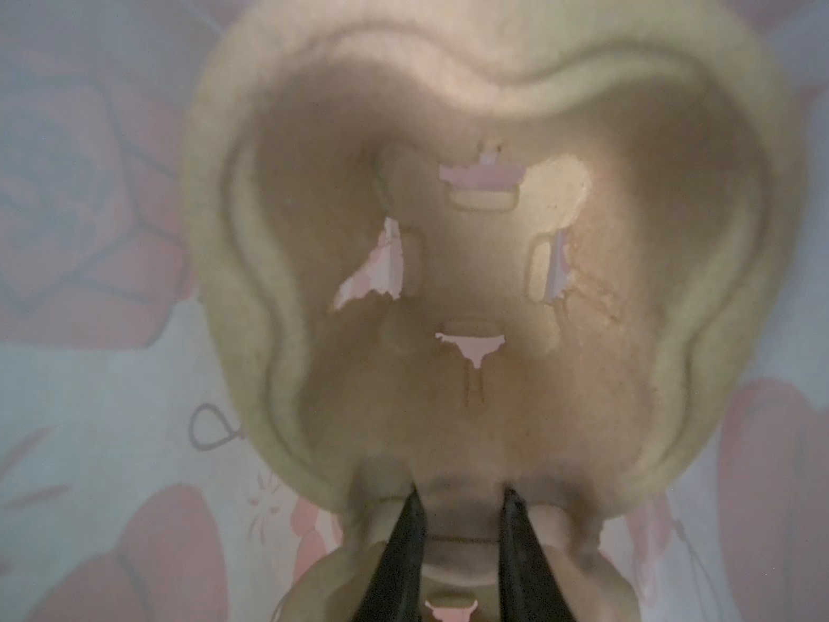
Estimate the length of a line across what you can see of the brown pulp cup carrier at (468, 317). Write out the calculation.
True size ≈ 10.4 cm
Edges: (207, 317), (765, 317)
Size in the image = 765 - 207 = 558 px
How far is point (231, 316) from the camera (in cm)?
6.7
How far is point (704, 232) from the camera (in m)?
0.063
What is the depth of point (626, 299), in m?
0.081
